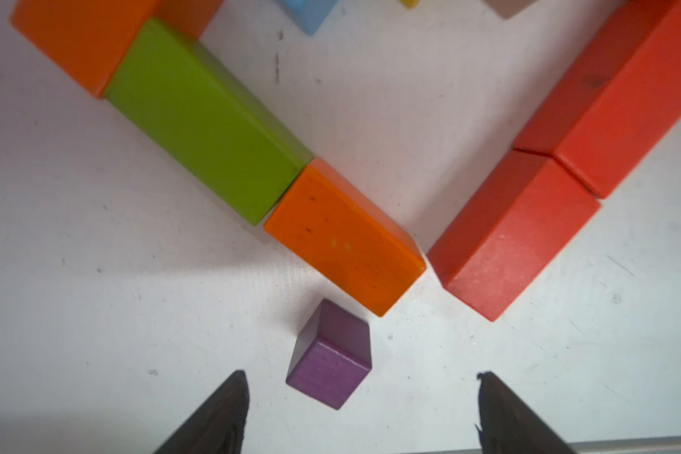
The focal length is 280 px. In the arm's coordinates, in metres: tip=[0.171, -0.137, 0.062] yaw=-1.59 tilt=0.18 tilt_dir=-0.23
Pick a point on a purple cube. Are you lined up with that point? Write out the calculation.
Purple cube: at (330, 364)
Spot straight below the gripper: (354, 295)
Gap right in the image ~ -0.012 m
Gap up in the image ~ -0.014 m
Image right, in the arm's axes = (cos(yaw), sin(yaw)) = (cos(-1.59), sin(-1.59)) = (-0.019, -1.000)
Image up, in the arm's axes = (-sin(yaw), cos(yaw)) = (1.000, -0.019)
Move = gap right * image right + gap up * image up = -0.012 * (-0.019, -1.000) + (-0.014) * (1.000, -0.019) = (-0.014, 0.012) m
New position = tip + move = (0.171, -0.137) + (-0.014, 0.012) = (0.157, -0.125) m
Distance to move = sqrt((-0.014)**2 + 0.012**2) = 0.018 m
Lined up (within 0.02 m)? 0.018 < 0.02, so yes
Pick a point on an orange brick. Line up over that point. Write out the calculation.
Orange brick: at (324, 219)
Spot straight below the gripper: (354, 295)
Gap right in the image ~ -0.012 m
Gap up in the image ~ 0.048 m
Image right, in the arm's axes = (cos(yaw), sin(yaw)) = (cos(-1.59), sin(-1.59)) = (-0.019, -1.000)
Image up, in the arm's axes = (-sin(yaw), cos(yaw)) = (1.000, -0.019)
Move = gap right * image right + gap up * image up = -0.012 * (-0.019, -1.000) + 0.048 * (1.000, -0.019) = (0.048, 0.011) m
New position = tip + move = (0.171, -0.137) + (0.048, 0.011) = (0.219, -0.126) m
Distance to move = sqrt(0.048**2 + 0.011**2) = 0.049 m
Lined up before moving (within 0.02 m)? 0.049 >= 0.02, so no
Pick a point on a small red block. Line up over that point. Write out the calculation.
Small red block: at (530, 206)
Spot straight below the gripper: (354, 295)
Gap right in the image ~ 0.066 m
Gap up in the image ~ 0.051 m
Image right, in the arm's axes = (cos(yaw), sin(yaw)) = (cos(-1.59), sin(-1.59)) = (-0.019, -1.000)
Image up, in the arm's axes = (-sin(yaw), cos(yaw)) = (1.000, -0.019)
Move = gap right * image right + gap up * image up = 0.066 * (-0.019, -1.000) + 0.051 * (1.000, -0.019) = (0.050, -0.067) m
New position = tip + move = (0.171, -0.137) + (0.050, -0.067) = (0.221, -0.204) m
Distance to move = sqrt(0.050**2 + (-0.067)**2) = 0.084 m
Lined up before moving (within 0.02 m)? 0.084 >= 0.02, so no
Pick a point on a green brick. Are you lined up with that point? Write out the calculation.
Green brick: at (172, 88)
Spot straight below the gripper: (354, 295)
Gap right in the image ~ -0.058 m
Gap up in the image ~ 0.090 m
Image right, in the arm's axes = (cos(yaw), sin(yaw)) = (cos(-1.59), sin(-1.59)) = (-0.019, -1.000)
Image up, in the arm's axes = (-sin(yaw), cos(yaw)) = (1.000, -0.019)
Move = gap right * image right + gap up * image up = -0.058 * (-0.019, -1.000) + 0.090 * (1.000, -0.019) = (0.091, 0.056) m
New position = tip + move = (0.171, -0.137) + (0.091, 0.056) = (0.262, -0.081) m
Distance to move = sqrt(0.091**2 + 0.056**2) = 0.107 m
Lined up (within 0.02 m)? 0.107 >= 0.02, so no
